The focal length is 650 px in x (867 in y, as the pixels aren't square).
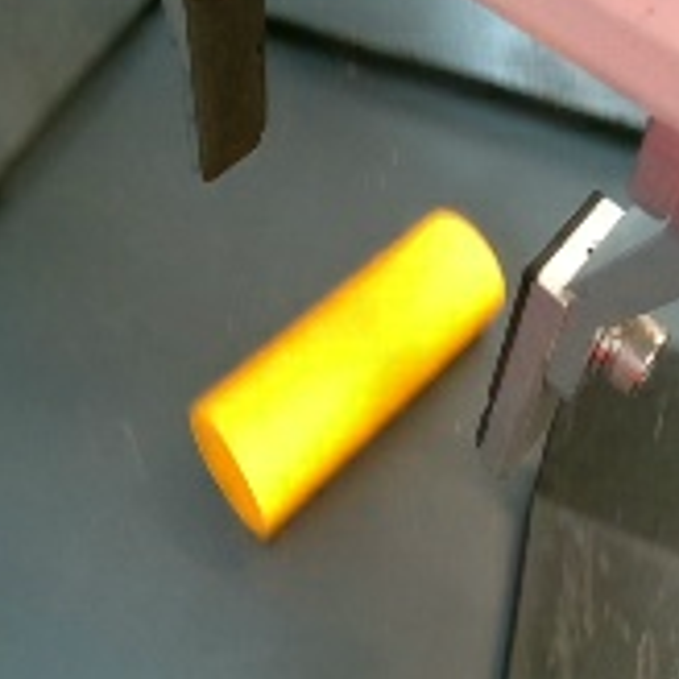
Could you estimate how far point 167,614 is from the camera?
16.4 cm

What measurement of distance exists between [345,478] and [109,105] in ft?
0.553

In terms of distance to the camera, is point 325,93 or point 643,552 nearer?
point 643,552

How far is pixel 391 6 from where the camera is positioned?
0.962ft

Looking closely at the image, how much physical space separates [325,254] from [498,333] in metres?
0.065

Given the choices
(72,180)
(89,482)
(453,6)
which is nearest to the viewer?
(89,482)

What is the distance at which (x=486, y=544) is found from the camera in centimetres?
18.2

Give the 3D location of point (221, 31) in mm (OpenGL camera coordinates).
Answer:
(-28, 55, -158)

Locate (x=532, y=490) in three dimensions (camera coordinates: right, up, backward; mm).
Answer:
(57, -34, -191)

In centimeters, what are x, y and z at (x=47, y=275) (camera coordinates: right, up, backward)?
(-10.2, 1.7, -22.3)

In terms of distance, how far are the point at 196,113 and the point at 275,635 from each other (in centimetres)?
10.2

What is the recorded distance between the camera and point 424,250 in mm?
207

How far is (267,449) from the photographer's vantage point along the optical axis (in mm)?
166

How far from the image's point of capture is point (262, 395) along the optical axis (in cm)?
17.3

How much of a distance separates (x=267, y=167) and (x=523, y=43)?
0.382ft

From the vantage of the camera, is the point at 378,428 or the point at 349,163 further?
the point at 349,163

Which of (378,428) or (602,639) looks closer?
(602,639)

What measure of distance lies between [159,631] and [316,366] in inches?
2.64

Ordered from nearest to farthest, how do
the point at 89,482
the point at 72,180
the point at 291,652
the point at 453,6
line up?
the point at 291,652, the point at 89,482, the point at 72,180, the point at 453,6

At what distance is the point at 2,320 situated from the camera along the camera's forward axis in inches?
8.31

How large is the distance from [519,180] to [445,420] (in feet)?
0.333

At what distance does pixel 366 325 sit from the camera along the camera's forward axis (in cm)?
18.9

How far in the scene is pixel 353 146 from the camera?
27.3cm
